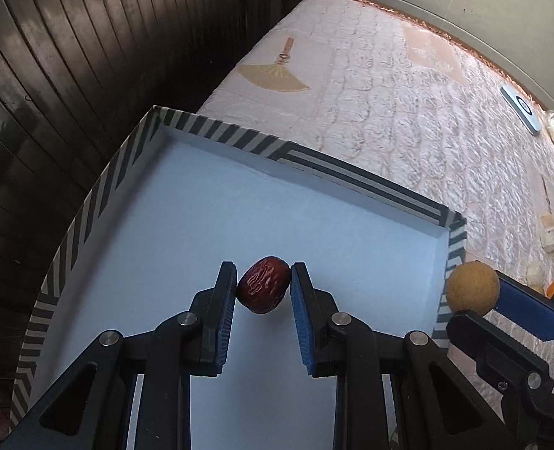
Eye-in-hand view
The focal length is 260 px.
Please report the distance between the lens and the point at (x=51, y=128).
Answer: 0.153 metres
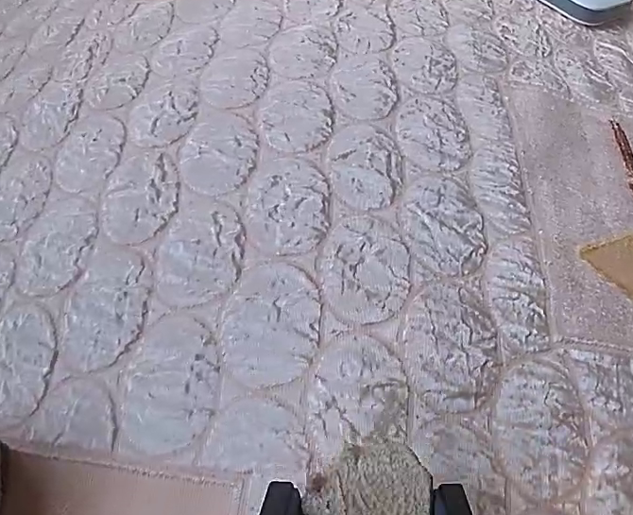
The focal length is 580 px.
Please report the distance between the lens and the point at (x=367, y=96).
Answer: 0.239 metres
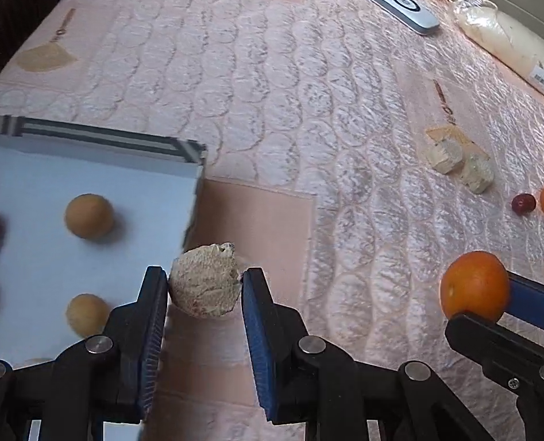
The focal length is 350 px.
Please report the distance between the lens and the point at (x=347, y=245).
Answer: 0.224 metres
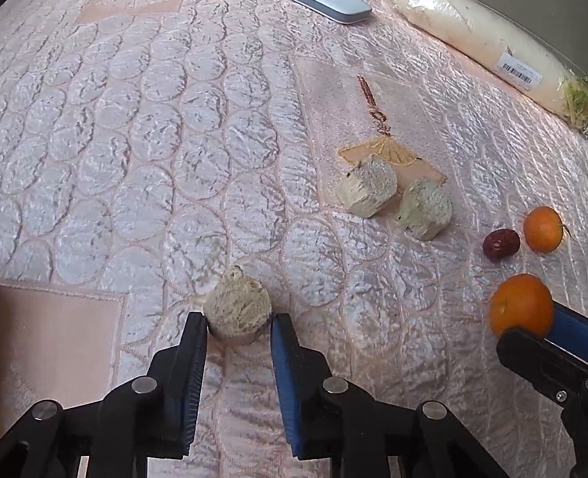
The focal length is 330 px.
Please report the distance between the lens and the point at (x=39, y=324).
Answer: 0.111 metres
